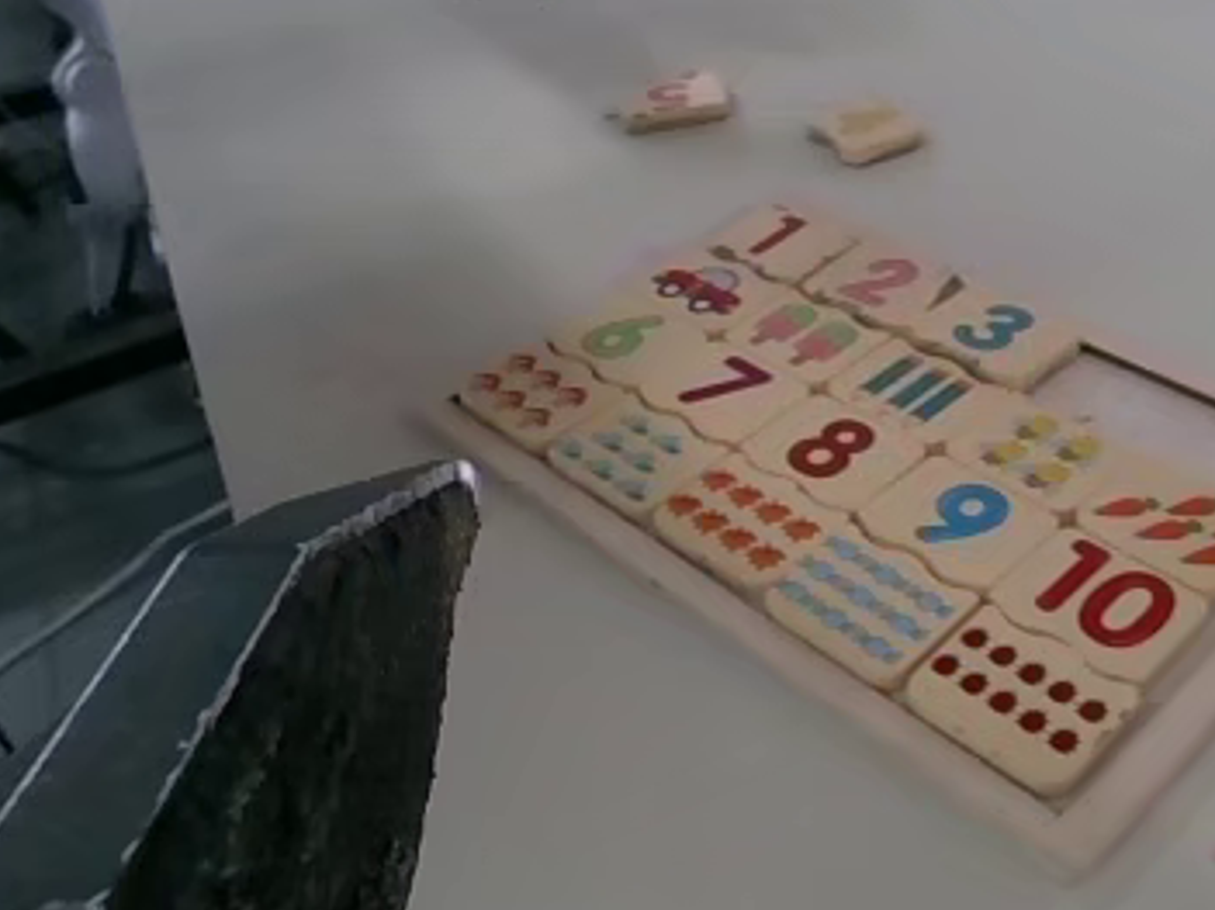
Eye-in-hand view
- Is the number tile or the puzzle board near <1009, 544> wider in reality?
1) the number tile
2) the puzzle board
- 2)
- Camera directions only: what left/right, up/down and forward/back move takes the puzzle board near <1009, 544> to the number tile near <1078, 589>?
- right by 1.2 centimetres; down by 0.8 centimetres; back by 1.1 centimetres
